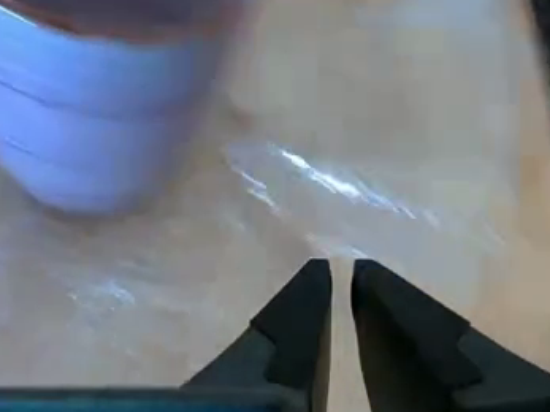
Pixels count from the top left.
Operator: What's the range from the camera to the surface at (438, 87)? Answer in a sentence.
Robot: The camera is 34.1 cm from the surface at (438, 87).
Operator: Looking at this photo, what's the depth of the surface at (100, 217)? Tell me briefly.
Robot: Around 21.2 cm.
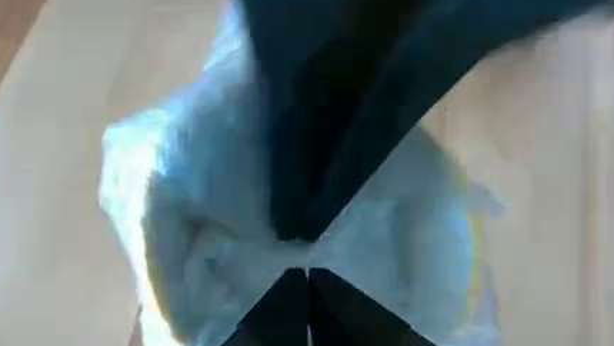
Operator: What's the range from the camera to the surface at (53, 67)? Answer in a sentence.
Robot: The camera is 21.9 cm from the surface at (53, 67).
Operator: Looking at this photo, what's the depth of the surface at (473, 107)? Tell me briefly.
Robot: Around 29.5 cm.
